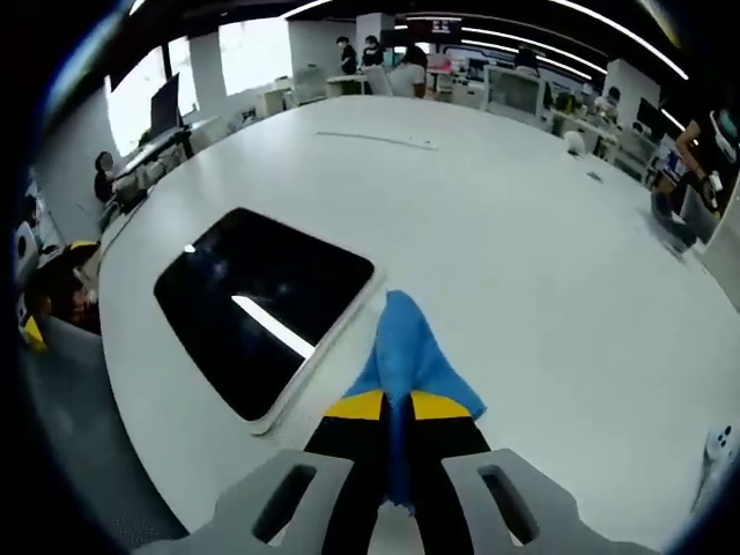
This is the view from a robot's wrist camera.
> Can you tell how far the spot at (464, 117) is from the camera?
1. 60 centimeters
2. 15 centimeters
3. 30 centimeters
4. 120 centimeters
1
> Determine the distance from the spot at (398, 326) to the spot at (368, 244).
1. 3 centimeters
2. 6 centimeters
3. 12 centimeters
3
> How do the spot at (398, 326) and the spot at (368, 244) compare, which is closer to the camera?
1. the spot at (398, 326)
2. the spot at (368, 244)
1
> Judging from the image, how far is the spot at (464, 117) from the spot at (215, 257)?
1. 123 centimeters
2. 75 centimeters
2
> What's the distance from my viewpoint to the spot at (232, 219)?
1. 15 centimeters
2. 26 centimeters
2
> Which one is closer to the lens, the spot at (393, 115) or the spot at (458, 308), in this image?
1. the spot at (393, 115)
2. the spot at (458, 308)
2
